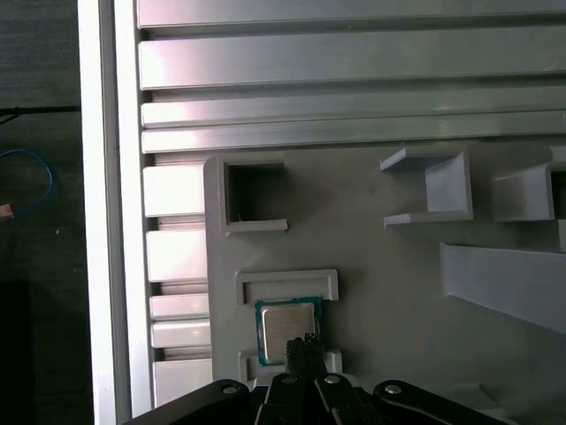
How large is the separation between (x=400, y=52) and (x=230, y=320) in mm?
201

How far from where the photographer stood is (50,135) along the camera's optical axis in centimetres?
107.9

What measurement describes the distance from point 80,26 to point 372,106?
0.192 metres

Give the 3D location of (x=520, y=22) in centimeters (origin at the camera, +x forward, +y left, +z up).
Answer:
(23.0, -15.8, 13.0)

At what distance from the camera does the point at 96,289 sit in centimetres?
21.4

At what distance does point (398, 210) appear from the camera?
215 millimetres

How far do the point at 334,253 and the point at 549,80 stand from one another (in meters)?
0.185

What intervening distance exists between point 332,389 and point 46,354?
4.074 feet

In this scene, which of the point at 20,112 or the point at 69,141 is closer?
the point at 20,112

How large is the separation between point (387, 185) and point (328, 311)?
8.5 cm

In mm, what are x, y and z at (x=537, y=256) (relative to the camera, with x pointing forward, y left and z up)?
(138, -102, -16)

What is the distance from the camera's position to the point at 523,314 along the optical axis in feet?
0.490

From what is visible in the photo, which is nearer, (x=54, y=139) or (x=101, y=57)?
(x=101, y=57)

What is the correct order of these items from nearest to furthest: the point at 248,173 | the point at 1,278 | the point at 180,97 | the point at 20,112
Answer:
the point at 248,173 → the point at 180,97 → the point at 20,112 → the point at 1,278

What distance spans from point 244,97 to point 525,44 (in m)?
0.189

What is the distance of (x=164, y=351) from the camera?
217 mm

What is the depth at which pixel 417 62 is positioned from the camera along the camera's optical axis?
22.5 cm

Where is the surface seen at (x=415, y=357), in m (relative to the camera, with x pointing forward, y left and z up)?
(0.212, -0.081, -0.086)

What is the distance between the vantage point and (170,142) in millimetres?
219

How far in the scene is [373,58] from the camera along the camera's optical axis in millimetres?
224

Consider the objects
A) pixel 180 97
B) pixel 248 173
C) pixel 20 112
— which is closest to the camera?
pixel 248 173

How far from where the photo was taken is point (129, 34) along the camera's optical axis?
8.63 inches

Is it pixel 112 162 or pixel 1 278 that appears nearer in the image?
pixel 112 162
